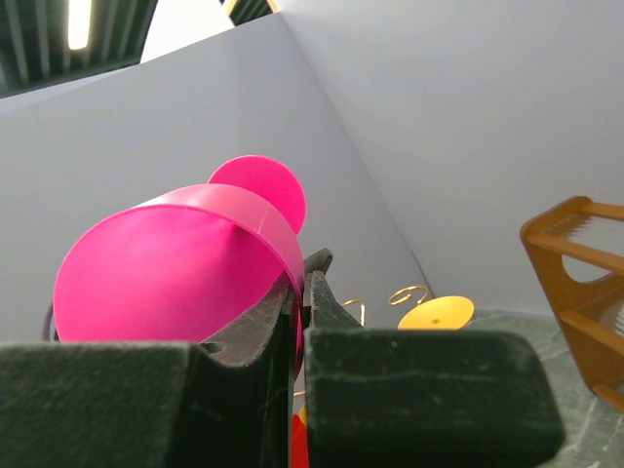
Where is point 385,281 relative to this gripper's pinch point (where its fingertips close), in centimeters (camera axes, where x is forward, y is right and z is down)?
(87.0, 17.9, 11.6)

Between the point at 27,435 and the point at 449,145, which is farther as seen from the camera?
the point at 449,145

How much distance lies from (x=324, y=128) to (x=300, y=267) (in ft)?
2.91

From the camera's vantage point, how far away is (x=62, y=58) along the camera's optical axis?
277.7cm

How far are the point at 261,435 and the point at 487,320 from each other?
950 millimetres

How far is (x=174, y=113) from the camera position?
80.9 centimetres

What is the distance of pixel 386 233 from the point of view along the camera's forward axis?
1.04m

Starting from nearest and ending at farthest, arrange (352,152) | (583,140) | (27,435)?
(27,435) → (583,140) → (352,152)

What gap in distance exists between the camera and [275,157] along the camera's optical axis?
905mm

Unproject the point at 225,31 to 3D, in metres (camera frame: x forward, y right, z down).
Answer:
(0.881, -0.217, -0.462)

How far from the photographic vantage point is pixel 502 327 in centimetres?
85.3

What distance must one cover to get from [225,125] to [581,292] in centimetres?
74.2

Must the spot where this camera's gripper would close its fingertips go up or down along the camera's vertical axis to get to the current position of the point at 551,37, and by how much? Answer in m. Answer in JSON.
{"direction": "up", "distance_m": 0.304}

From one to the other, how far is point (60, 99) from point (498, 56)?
0.79m

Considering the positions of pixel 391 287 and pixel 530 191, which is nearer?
pixel 530 191

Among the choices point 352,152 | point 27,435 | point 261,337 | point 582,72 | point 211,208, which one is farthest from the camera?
point 352,152

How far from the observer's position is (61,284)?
0.13 meters

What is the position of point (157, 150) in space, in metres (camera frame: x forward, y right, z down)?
(0.786, -0.333, -0.166)

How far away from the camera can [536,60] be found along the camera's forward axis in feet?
1.94

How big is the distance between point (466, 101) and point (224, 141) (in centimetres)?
50.7

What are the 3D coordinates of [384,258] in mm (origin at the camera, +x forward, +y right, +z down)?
(1025, 174, 74)

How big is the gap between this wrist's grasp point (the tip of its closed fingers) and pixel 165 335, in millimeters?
69

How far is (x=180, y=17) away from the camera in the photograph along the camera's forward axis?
1152mm

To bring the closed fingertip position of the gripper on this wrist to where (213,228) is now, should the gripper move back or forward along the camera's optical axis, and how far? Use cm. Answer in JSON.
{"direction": "forward", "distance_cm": 3.5}

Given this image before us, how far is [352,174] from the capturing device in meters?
1.00

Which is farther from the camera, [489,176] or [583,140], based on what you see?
[489,176]

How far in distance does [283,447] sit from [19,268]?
778 mm
